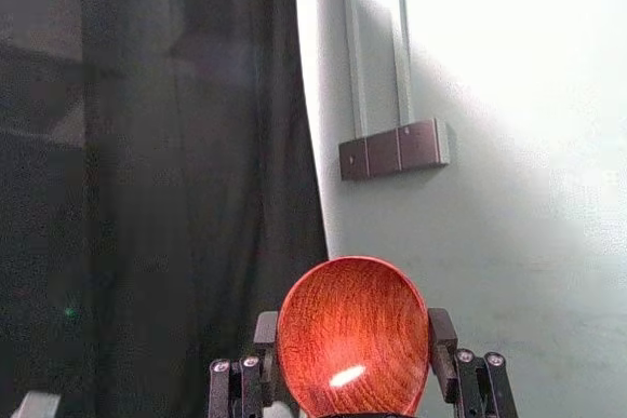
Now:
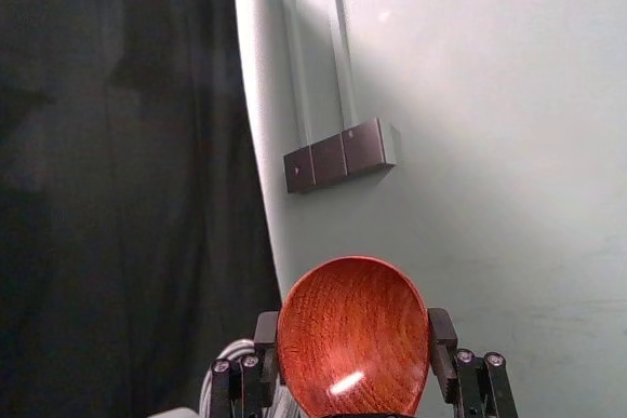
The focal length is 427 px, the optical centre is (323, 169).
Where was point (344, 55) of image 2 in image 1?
[403, 49]
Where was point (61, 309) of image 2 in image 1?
[140, 279]
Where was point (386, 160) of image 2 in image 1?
[440, 159]
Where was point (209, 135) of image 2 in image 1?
[268, 120]
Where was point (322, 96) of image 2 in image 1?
[379, 88]
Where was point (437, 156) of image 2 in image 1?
[491, 160]
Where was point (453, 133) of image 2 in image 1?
[510, 139]
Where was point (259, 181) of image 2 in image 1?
[314, 166]
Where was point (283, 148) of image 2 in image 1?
[339, 137]
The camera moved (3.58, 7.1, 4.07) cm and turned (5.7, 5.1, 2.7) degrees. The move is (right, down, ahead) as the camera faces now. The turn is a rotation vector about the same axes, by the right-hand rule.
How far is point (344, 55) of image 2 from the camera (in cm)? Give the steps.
Same point in image 1: (403, 49)
Lens distortion: small
Corrected for the turn = (403, 49) rotated by (-5.7, -5.1, -2.7) degrees = (358, 92)
Shift in y = 92 - 55 = 37 px
Pixels from centre = 92 - 169 = -77 px
Depth = (focal length × move down - pixels from centre × move ahead) / shift = (427 × 7.1 - (-77) × 4.07) / 37 = (3031.7 - (-313.39)) / 37 = 3345.09 / 37 = 90.4 cm
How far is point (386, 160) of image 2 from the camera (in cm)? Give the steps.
Same point in image 1: (440, 159)
Lens distortion: small
Corrected for the turn = (440, 159) rotated by (-5.7, -5.1, -2.7) degrees = (401, 197)
Shift in y = 197 - 160 = 37 px
Pixels from centre = 197 - 169 = 28 px
Depth = (focal length × move down - pixels from centre × move ahead) / shift = (427 × 7.1 - 28 × 4.07) / 37 = (3031.7 - 113.96) / 37 = 2917.74 / 37 = 78.9 cm
